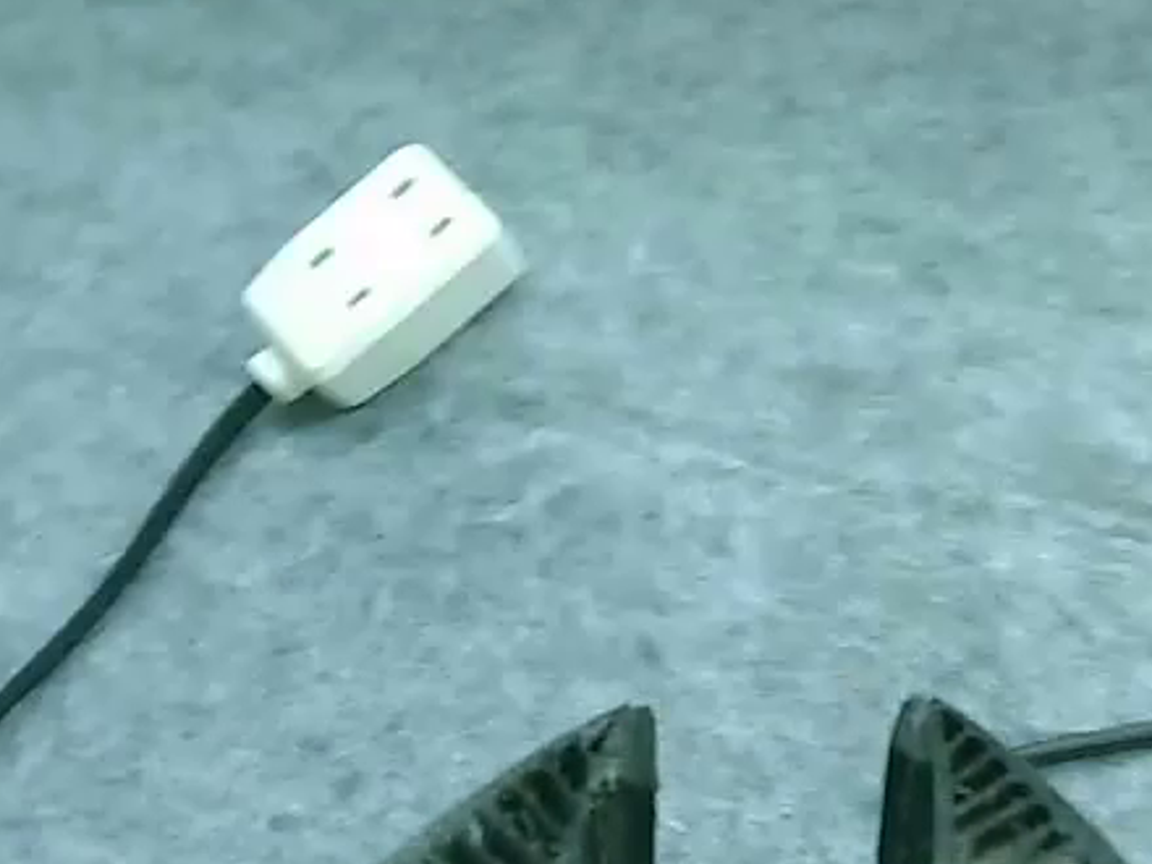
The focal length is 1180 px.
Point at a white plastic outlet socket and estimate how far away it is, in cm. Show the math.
Position in the image: (383, 276)
Opposite edges: (260, 384), (476, 197)
Apparent size = sqrt((476 - 260)^2 + (384 - 197)^2) = 286 px
True size: about 5.7 cm
Distance from the camera = focal length * true size / apparent size = 1180 * 5.7 / 286 = 23.5 cm
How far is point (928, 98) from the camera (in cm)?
26.1
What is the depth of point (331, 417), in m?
0.242
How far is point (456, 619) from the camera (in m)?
0.229
